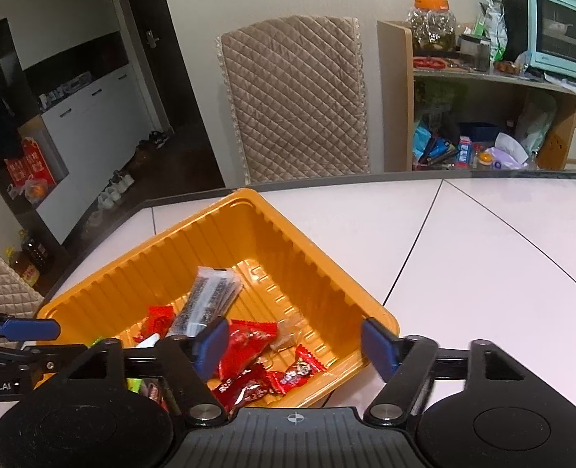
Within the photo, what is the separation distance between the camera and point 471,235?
0.972 ft

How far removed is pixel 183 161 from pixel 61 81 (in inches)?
49.35

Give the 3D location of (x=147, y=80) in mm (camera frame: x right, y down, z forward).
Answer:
(-1336, -1468, 2445)

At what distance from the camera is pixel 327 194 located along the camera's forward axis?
39.3 centimetres

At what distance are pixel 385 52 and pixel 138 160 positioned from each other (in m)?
2.20

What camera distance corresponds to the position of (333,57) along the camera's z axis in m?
0.79

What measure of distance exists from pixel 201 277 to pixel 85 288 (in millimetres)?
123

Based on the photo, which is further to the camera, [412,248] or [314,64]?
[314,64]

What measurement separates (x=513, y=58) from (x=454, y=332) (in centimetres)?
98.6

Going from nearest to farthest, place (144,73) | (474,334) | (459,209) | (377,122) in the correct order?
(474,334) < (459,209) < (377,122) < (144,73)

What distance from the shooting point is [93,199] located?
1995mm

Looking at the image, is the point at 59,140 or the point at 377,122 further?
the point at 59,140

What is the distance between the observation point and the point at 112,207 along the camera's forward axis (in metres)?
1.99

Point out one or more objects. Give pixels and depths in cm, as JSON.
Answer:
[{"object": "orange ribbed tray", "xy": [152, 272], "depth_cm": 28.3}]

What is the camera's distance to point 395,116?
89.1 cm

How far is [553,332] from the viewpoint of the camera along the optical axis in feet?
0.62

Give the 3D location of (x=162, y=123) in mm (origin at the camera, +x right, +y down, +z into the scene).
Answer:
(-1259, -1114, 2775)

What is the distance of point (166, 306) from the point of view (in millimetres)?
282
